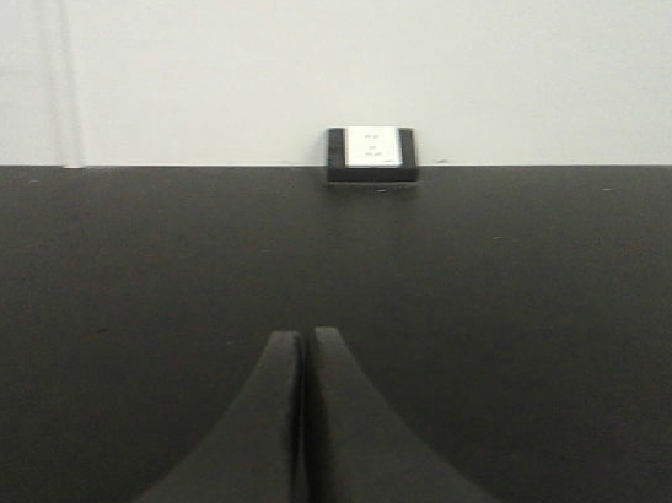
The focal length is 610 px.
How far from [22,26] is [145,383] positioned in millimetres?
706

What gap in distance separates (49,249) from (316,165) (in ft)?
1.535

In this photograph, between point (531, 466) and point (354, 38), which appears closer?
point (531, 466)

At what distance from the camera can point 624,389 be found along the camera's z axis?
50.9cm

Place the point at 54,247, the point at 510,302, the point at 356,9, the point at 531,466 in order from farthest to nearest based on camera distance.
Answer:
the point at 356,9, the point at 54,247, the point at 510,302, the point at 531,466

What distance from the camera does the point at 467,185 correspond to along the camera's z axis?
95.4 cm

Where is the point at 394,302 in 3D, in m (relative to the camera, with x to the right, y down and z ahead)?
(0.060, 0.052, 0.626)

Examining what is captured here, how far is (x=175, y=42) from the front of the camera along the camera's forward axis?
3.089ft

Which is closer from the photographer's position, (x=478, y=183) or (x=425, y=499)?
(x=425, y=499)

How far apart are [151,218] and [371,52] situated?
438mm

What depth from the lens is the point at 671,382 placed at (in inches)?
20.44

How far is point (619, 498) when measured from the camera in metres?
0.409

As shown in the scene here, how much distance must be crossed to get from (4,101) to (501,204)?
2.640ft

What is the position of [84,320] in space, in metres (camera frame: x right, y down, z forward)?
(-0.243, 0.067, 0.580)

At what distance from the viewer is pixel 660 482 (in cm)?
42.2

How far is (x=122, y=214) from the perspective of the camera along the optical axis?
2.715ft

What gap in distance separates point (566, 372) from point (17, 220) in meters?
0.694

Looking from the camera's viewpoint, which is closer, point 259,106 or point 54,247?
point 54,247

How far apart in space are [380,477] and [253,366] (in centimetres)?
46.5

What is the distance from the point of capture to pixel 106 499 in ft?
1.290

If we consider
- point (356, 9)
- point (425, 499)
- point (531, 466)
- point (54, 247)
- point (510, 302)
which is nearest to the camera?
point (425, 499)

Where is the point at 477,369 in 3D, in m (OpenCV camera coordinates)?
(0.119, 0.100, 0.528)

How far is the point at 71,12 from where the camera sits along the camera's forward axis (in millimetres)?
914
